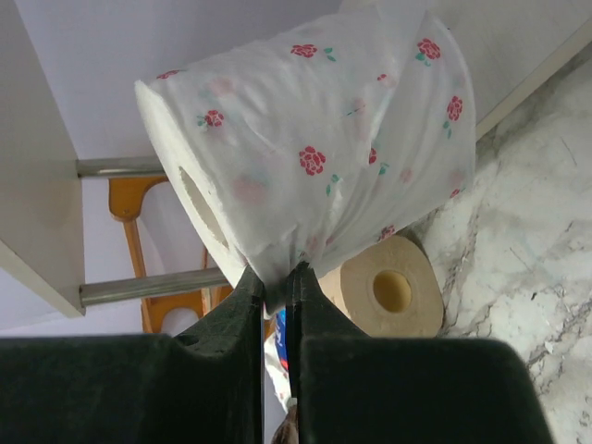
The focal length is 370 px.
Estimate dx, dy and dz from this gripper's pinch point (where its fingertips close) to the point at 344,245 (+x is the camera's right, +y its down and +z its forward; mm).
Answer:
(25, -10, -4)

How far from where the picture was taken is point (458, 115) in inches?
5.83

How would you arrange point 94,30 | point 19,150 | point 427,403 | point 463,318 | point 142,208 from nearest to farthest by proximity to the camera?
1. point 427,403
2. point 19,150
3. point 463,318
4. point 94,30
5. point 142,208

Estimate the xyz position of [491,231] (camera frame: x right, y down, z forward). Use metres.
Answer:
(0.157, 0.006, 0.292)

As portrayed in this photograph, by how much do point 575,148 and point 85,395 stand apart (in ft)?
0.928

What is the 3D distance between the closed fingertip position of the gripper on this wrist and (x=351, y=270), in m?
0.196

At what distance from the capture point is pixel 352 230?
0.142m

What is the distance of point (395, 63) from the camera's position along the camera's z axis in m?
0.134

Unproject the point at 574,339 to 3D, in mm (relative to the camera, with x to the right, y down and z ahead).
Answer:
(185, 78, 241)

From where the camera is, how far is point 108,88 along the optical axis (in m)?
0.451

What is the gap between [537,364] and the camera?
266 mm

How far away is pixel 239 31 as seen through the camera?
0.433 m

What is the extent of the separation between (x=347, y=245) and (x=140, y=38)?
0.398 meters

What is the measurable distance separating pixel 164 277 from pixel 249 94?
0.338 meters

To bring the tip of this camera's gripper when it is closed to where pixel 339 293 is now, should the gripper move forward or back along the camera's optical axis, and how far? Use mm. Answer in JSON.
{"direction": "forward", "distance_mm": 180}

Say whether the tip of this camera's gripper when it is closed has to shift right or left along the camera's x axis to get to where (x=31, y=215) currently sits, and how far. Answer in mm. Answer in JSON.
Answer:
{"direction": "left", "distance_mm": 181}

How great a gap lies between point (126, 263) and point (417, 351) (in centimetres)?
85.4

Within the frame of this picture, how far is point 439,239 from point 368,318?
10.4cm

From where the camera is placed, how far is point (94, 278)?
812 mm

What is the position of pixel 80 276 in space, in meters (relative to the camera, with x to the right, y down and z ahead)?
(-0.235, 0.057, 0.391)

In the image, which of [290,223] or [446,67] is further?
[446,67]

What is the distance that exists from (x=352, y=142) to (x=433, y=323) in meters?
0.267

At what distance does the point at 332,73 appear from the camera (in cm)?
12.7

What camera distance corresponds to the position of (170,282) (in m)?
0.409

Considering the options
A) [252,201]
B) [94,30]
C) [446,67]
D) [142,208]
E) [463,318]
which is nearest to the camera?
[252,201]

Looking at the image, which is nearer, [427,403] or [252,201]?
[427,403]

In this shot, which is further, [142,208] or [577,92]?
[142,208]
